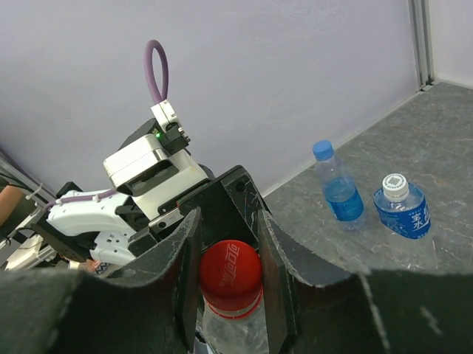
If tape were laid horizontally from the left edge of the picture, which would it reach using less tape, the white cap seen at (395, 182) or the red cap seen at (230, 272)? the red cap
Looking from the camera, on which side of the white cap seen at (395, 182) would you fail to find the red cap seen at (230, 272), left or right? right
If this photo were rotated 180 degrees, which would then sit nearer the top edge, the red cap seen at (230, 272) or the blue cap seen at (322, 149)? the red cap
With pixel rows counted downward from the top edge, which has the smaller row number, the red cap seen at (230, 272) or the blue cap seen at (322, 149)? the blue cap
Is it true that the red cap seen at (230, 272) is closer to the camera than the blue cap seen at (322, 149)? yes
